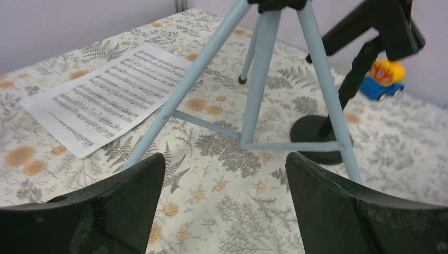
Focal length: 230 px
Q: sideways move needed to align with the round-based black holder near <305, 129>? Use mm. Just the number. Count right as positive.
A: 146
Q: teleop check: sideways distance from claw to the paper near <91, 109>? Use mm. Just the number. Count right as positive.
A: -260
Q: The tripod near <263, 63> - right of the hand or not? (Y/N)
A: Y.
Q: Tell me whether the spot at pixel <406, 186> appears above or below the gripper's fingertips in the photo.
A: Below.
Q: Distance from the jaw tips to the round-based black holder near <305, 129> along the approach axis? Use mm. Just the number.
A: 186
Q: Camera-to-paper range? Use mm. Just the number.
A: 438
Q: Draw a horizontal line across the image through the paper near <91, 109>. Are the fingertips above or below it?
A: Below.
